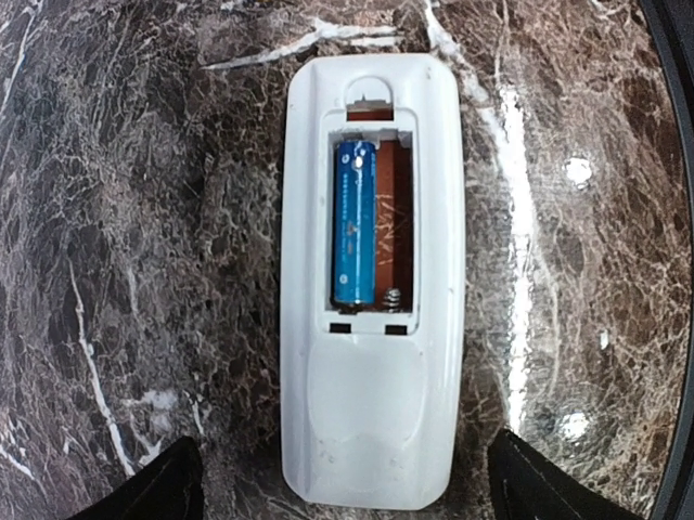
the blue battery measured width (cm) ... 1
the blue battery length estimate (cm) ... 4
